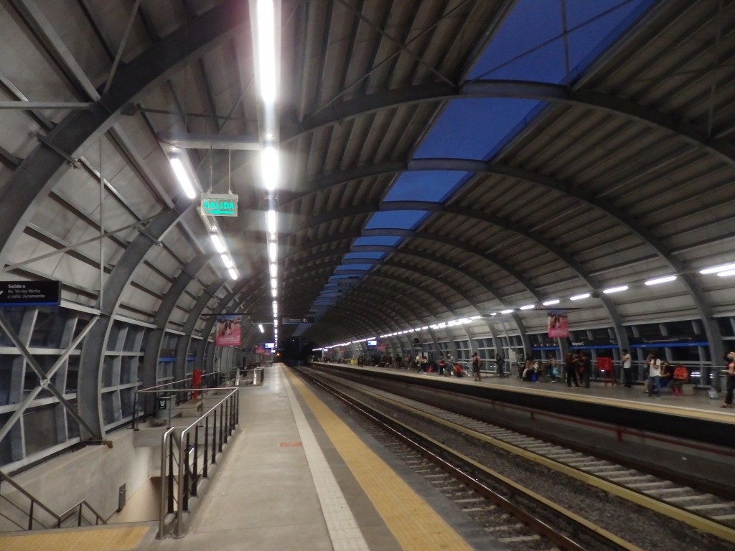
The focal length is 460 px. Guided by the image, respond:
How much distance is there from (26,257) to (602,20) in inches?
489

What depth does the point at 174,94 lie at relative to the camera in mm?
8273

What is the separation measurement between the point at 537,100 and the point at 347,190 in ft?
25.3

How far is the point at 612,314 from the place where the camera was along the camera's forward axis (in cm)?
2084

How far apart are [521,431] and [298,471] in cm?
752

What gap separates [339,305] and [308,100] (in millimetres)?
42657

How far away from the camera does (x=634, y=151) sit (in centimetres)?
1409

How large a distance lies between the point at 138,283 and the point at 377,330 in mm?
44852

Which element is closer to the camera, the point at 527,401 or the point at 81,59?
the point at 81,59

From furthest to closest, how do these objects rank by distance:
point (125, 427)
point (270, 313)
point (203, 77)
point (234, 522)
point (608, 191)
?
1. point (270, 313)
2. point (608, 191)
3. point (125, 427)
4. point (203, 77)
5. point (234, 522)

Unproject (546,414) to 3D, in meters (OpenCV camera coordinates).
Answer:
(5.90, 4.58, 15.14)

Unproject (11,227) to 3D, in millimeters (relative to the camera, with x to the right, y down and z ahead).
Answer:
(-4795, -644, 6195)

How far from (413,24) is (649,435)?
10668 mm

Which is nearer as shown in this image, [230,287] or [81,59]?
[81,59]

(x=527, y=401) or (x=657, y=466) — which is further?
(x=527, y=401)

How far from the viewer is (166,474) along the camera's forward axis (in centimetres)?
493

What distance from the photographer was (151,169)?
9.61m

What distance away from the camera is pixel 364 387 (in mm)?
34375

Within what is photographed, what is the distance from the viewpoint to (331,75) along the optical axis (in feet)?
32.7

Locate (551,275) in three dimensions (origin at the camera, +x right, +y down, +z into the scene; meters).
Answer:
(9.64, -0.02, 24.05)

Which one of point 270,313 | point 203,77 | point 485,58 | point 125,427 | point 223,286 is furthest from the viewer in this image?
point 270,313

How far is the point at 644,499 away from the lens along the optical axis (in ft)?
22.3

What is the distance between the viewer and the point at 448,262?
28.4 metres
